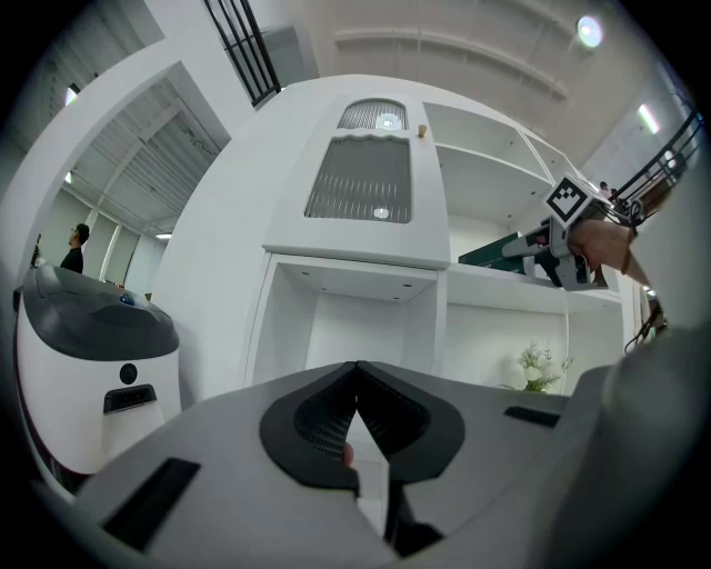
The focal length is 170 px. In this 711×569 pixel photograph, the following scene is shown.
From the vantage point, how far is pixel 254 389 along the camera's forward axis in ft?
0.218

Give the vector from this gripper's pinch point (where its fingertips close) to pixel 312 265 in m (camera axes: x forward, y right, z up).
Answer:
(0.140, -0.073, 0.081)

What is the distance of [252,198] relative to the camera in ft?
1.974

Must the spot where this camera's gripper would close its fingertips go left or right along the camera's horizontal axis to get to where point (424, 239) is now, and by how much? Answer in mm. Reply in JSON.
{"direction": "right", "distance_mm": 92}

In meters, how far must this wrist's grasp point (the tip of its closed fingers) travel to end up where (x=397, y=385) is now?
0.038

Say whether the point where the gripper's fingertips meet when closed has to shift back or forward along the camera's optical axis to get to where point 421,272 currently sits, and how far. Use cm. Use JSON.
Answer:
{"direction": "forward", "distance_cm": 12.1}

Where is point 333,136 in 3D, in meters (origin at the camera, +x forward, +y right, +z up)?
(0.316, -0.050, 0.343)

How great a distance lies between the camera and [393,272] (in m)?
0.236

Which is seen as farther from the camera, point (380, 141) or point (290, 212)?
point (380, 141)

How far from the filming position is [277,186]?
23.56 inches

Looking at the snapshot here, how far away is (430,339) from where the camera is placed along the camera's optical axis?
22.4 cm

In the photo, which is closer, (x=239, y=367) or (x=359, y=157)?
(x=239, y=367)

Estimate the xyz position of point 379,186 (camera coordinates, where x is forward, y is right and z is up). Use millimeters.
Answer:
(269, 42, 170)

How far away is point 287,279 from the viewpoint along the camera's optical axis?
0.293 meters

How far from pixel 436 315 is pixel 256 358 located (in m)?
0.270

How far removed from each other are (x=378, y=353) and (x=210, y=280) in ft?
2.158

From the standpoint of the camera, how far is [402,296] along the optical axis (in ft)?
1.193

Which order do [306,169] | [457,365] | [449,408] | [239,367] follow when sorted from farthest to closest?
1. [457,365]
2. [306,169]
3. [239,367]
4. [449,408]

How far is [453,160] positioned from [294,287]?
48.0 cm

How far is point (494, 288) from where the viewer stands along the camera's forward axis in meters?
0.265

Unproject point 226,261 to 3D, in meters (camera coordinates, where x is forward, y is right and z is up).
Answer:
(0.539, -0.487, 0.080)

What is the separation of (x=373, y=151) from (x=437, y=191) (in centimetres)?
16.5

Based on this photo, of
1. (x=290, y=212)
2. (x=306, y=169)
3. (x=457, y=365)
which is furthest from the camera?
(x=457, y=365)

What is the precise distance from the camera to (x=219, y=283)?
51.9cm

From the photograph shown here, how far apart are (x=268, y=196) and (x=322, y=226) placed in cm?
52.9

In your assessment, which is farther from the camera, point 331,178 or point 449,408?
point 331,178

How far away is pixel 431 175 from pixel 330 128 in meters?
0.286
